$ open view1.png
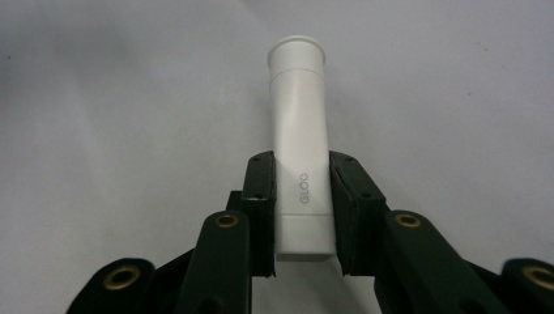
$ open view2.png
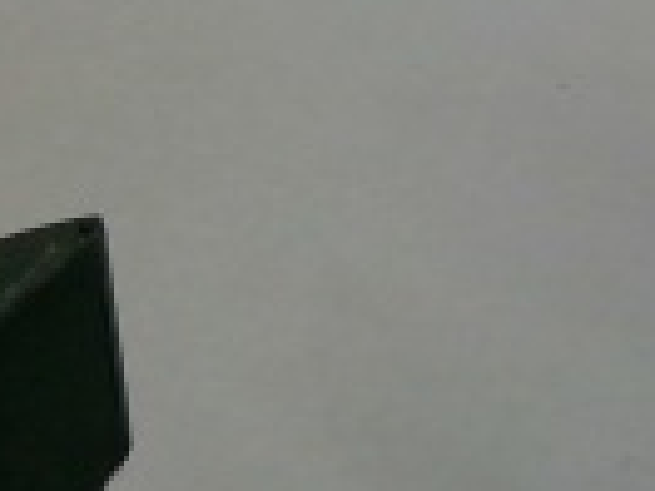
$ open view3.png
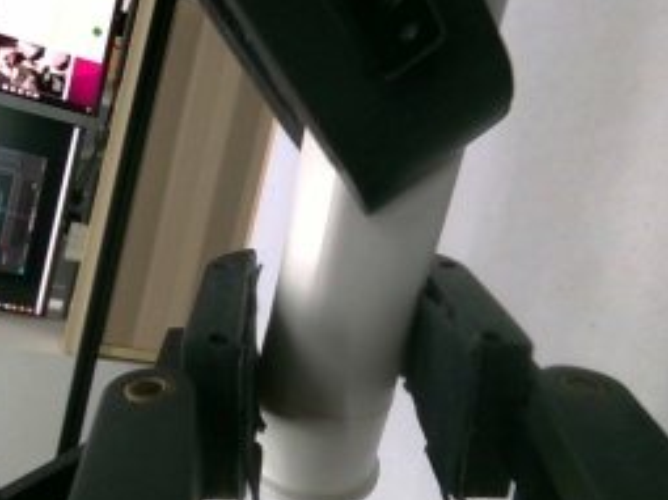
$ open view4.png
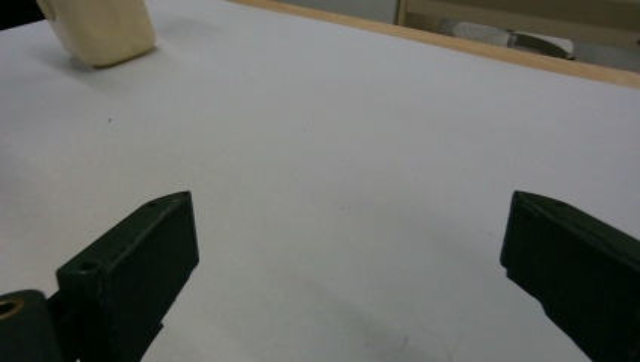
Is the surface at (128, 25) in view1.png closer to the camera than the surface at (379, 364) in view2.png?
no
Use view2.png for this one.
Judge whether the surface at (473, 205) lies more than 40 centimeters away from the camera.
no
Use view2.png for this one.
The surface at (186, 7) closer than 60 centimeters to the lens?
yes
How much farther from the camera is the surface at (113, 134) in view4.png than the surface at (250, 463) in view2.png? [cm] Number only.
9.9
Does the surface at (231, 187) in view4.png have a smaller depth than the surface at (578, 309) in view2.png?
no
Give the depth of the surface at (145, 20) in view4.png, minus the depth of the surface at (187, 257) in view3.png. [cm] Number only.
-110.0
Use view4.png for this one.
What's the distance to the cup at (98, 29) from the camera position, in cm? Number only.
32.3
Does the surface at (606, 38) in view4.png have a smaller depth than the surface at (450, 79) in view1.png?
no
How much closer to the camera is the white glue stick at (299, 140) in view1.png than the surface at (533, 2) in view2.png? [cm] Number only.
13.3
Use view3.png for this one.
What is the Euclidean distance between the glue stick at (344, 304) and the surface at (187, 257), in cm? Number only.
142.3
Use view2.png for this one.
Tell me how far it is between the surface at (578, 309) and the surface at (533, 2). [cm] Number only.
7.8
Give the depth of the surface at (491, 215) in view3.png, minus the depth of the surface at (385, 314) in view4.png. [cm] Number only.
5.2
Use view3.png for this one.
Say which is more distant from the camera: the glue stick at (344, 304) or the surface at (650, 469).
glue stick at (344, 304)
